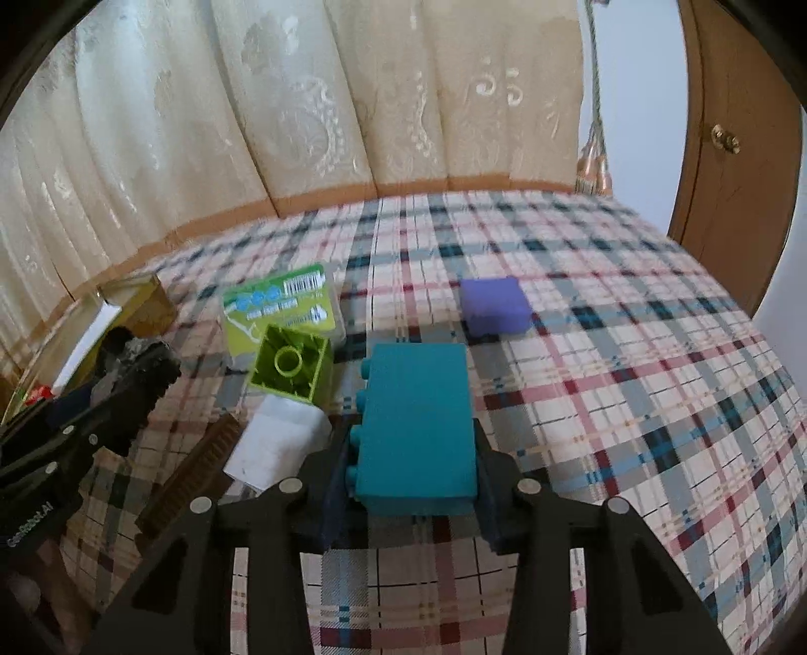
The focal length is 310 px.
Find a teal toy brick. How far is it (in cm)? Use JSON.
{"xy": [416, 465], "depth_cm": 9.3}
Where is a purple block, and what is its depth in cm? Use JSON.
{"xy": [494, 306], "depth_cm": 18.4}
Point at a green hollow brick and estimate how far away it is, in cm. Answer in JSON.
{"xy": [292, 362], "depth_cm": 13.8}
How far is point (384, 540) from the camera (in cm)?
11.3
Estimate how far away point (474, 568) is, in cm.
10.0
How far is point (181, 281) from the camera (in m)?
0.308
